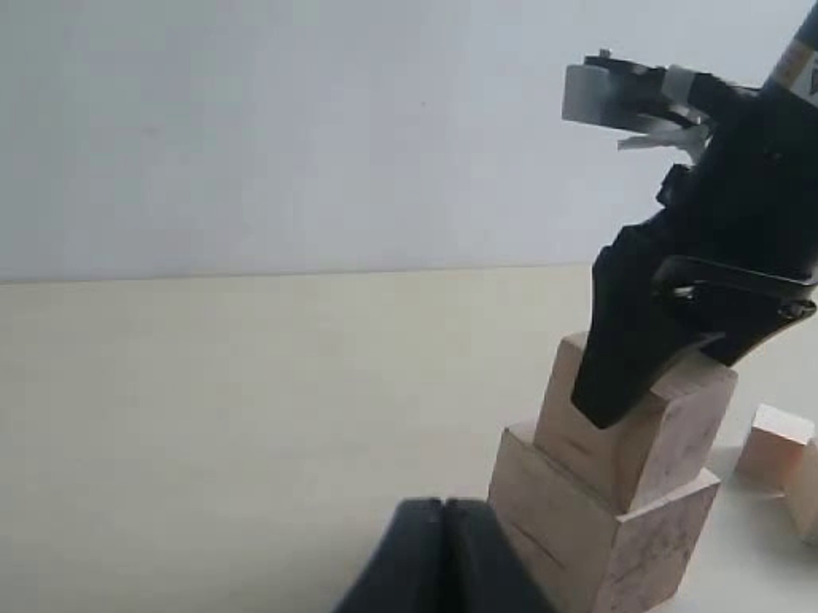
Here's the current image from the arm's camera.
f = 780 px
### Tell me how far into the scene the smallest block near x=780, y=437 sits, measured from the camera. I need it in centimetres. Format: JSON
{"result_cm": 52.1}

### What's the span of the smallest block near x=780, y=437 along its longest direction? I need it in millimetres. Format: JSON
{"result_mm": 52}

